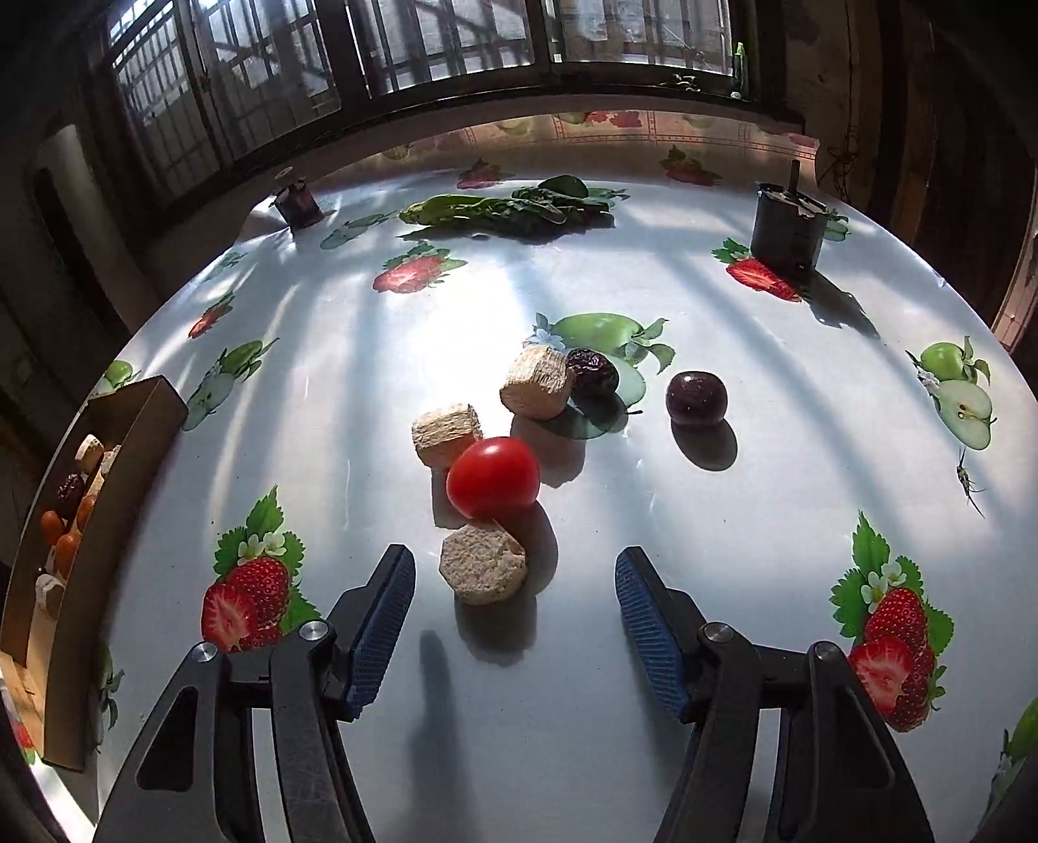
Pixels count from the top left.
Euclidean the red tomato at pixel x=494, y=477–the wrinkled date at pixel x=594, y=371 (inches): 2.6
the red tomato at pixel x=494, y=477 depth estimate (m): 0.128
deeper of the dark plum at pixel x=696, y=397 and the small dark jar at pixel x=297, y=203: small dark jar
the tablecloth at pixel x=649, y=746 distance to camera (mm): 89
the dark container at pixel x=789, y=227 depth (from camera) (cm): 19.8
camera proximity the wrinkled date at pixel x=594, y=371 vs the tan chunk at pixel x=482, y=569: tan chunk
